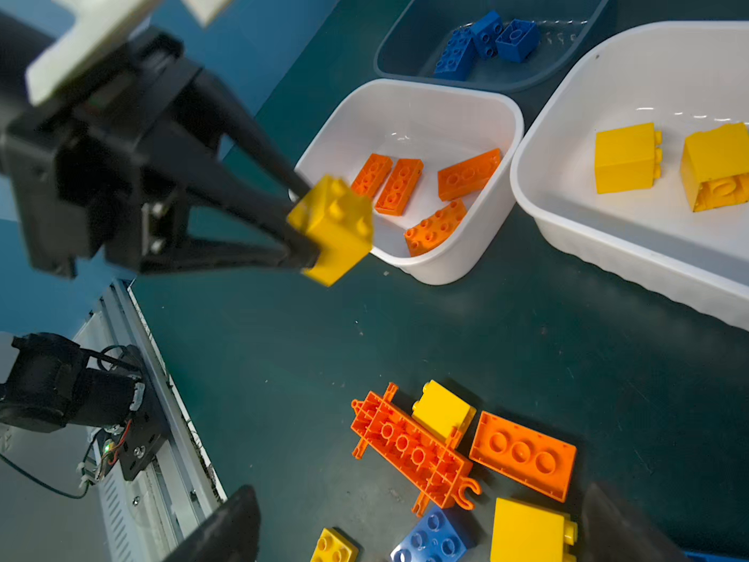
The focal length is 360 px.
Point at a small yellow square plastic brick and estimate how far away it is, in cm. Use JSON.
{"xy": [334, 228], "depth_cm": 16.4}
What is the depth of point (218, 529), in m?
0.08
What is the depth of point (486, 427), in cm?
25.8
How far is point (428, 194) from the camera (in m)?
0.39
